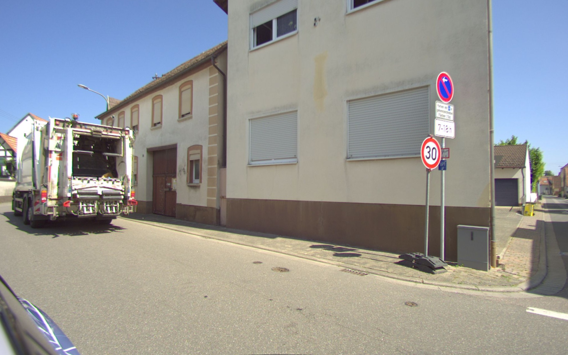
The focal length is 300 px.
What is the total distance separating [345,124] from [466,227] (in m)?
3.52

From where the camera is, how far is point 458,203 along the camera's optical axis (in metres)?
5.99

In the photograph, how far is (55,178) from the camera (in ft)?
26.2

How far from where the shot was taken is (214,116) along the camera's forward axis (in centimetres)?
1105

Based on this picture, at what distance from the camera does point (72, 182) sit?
26.4ft

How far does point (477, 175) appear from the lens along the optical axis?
5.84 meters

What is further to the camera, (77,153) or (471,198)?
(77,153)

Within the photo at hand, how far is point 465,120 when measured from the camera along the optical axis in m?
5.98

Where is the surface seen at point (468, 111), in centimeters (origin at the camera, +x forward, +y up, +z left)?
(596, 128, -381)

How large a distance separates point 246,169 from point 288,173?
1.69m

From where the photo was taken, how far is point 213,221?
35.6 feet

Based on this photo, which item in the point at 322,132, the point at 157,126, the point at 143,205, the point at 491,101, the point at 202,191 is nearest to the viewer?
the point at 491,101

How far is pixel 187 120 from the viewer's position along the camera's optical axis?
40.5ft

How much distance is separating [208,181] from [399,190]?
6979 mm

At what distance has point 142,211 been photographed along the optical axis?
31.2 ft

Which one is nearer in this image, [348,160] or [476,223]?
[476,223]

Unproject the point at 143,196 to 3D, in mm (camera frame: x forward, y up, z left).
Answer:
(9603, -639, 4447)

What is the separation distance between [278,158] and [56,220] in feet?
23.8

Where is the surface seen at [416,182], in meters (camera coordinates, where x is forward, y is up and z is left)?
(6.53, -0.13, -3.03)

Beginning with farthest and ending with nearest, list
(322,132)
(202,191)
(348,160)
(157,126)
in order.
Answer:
1. (157,126)
2. (202,191)
3. (322,132)
4. (348,160)

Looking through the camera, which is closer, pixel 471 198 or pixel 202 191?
pixel 471 198

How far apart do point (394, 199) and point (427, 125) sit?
1.76 meters

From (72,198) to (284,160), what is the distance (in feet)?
19.2
